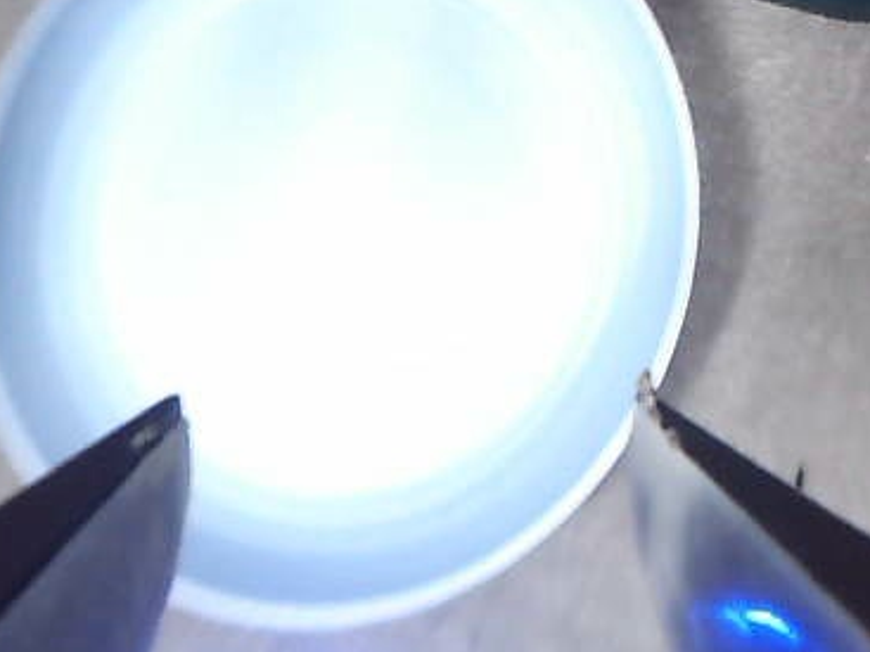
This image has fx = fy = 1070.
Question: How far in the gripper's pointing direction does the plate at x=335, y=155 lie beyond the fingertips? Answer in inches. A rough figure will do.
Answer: 7 in.

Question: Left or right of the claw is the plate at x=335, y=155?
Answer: Left.

